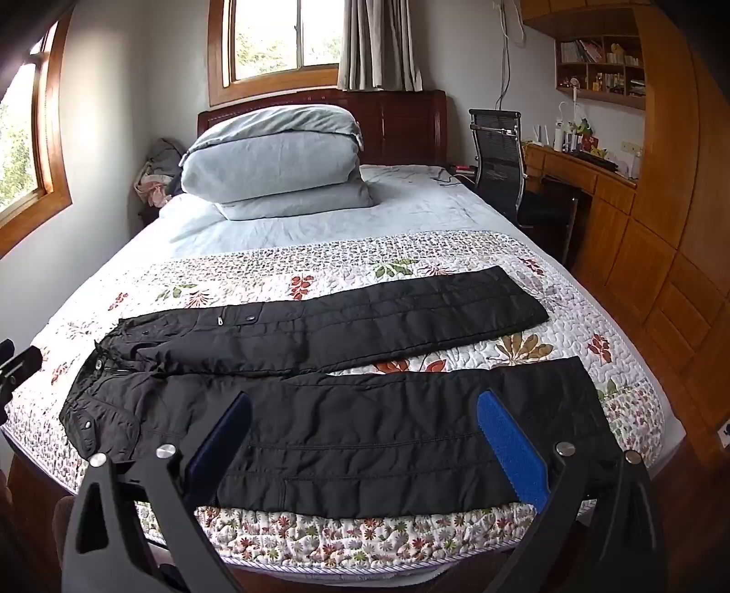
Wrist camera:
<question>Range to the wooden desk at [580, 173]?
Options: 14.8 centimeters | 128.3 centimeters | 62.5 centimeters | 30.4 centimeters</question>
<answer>128.3 centimeters</answer>
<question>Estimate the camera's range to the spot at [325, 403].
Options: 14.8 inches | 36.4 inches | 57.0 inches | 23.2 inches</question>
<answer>14.8 inches</answer>
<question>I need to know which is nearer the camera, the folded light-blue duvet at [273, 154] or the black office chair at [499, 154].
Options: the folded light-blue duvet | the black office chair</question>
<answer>the folded light-blue duvet</answer>
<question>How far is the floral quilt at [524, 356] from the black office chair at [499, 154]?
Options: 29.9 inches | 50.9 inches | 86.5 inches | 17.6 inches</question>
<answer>50.9 inches</answer>
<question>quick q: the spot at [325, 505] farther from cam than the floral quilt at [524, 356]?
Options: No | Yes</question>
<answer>No</answer>
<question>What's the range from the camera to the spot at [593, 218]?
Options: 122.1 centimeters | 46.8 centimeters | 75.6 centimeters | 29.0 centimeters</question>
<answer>122.1 centimeters</answer>
